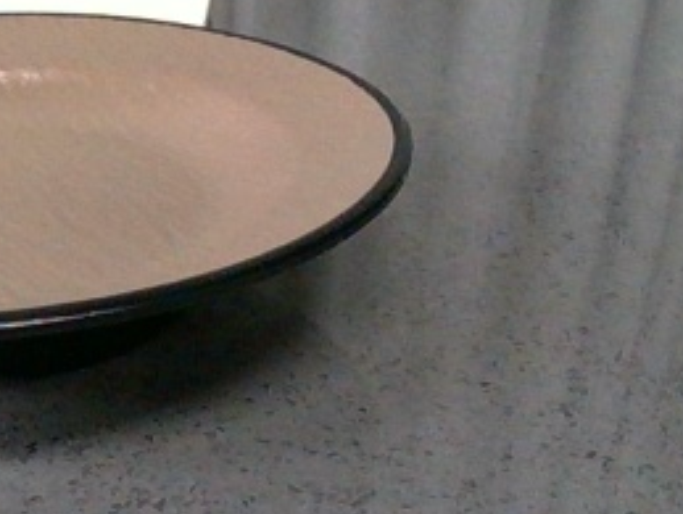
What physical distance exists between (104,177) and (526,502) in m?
0.168

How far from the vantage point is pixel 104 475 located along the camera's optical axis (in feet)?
0.731

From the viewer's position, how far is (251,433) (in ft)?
0.793

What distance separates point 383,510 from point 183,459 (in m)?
0.046

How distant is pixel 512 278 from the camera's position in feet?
1.072

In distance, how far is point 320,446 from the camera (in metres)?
0.239

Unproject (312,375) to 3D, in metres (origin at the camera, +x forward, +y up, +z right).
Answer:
(0.267, -0.030, -0.008)

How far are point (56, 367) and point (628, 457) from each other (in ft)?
0.457

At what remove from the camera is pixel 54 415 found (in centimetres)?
24.2

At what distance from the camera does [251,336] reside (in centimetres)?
28.3

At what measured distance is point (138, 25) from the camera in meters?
0.367

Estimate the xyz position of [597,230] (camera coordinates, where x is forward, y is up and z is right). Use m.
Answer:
(0.363, 0.008, 0.084)

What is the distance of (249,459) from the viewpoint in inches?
9.14

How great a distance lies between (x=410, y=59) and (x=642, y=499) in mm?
355

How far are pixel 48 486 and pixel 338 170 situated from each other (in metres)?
0.114

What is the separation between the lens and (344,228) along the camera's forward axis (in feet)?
0.793

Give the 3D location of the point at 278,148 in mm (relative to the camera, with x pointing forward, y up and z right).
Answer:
(313, 31, -19)
